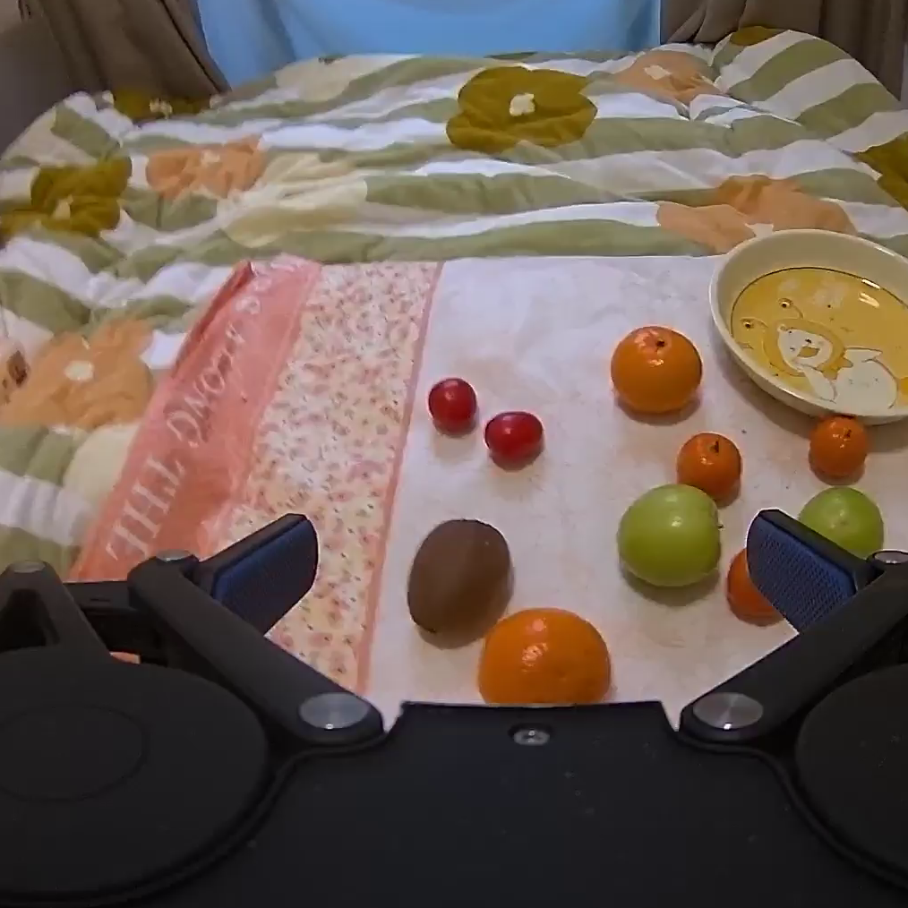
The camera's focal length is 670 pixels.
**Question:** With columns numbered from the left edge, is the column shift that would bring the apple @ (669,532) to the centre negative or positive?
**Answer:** Negative

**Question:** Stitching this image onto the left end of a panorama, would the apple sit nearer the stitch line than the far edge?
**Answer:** Yes

